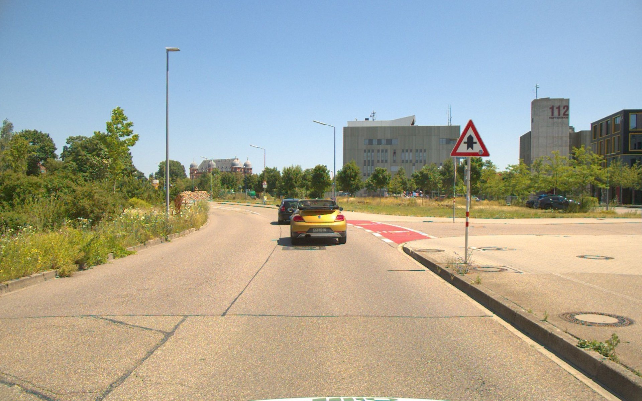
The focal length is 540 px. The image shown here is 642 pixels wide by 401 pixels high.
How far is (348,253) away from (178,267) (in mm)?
4627

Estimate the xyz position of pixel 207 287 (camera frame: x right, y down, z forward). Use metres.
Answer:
(-1.98, 1.43, 8.98)

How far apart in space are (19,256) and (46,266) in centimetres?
79

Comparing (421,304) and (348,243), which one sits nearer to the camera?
(421,304)

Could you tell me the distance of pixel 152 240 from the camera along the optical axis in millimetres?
17774

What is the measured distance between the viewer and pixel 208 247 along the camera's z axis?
16480 millimetres

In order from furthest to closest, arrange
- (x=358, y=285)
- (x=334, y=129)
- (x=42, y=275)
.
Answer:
(x=334, y=129), (x=42, y=275), (x=358, y=285)

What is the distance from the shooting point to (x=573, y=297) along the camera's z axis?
7354 millimetres

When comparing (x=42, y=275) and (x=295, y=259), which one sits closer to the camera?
(x=42, y=275)

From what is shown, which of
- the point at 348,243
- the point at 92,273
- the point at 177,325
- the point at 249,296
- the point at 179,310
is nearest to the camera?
the point at 177,325

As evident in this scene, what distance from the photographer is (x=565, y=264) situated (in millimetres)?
10709

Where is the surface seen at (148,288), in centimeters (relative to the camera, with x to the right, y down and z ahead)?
(-293, 144, 890)

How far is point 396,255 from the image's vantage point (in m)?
13.7

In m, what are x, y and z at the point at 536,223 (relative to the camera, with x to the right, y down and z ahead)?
(11.17, 1.35, 28.67)

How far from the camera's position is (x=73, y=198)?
795 inches

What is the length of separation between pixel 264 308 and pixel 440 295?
110 inches

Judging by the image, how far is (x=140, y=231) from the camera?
55.1 feet

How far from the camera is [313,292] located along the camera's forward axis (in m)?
8.49

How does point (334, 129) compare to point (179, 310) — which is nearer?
point (179, 310)

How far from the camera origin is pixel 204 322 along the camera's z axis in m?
6.48

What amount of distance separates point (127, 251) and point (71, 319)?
8.53 m

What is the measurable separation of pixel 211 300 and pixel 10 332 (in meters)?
2.58

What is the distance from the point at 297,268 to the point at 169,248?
635cm
